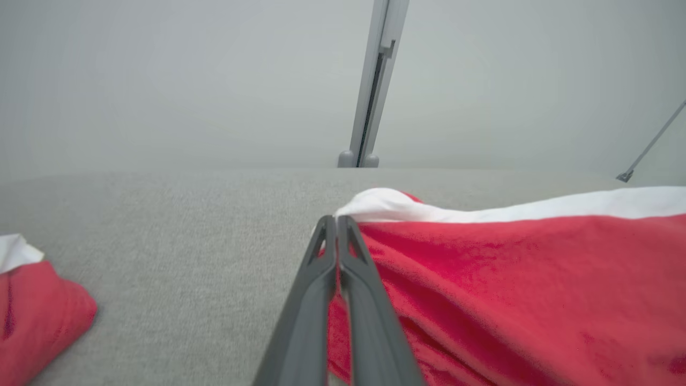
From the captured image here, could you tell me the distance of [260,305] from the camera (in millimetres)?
187

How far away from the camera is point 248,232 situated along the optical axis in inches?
9.61

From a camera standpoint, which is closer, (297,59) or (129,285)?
(129,285)

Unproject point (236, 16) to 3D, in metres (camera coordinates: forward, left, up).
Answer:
(0.471, 0.198, 0.349)

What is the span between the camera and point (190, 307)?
0.179 m

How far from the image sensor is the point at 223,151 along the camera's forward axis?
625 millimetres

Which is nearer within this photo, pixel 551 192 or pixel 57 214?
pixel 57 214

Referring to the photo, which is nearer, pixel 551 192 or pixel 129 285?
pixel 129 285

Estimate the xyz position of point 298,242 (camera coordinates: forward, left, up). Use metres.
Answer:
(0.241, 0.041, -0.034)

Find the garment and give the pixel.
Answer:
(509, 279)

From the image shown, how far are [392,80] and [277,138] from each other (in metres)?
0.299

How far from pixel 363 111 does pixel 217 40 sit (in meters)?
0.338

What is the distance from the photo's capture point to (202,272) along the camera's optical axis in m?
0.203

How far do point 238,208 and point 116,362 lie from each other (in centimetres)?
15.5

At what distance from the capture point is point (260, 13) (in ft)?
1.562

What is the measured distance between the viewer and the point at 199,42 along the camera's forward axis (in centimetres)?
48.3

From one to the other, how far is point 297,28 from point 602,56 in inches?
30.66

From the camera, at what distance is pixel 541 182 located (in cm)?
44.5
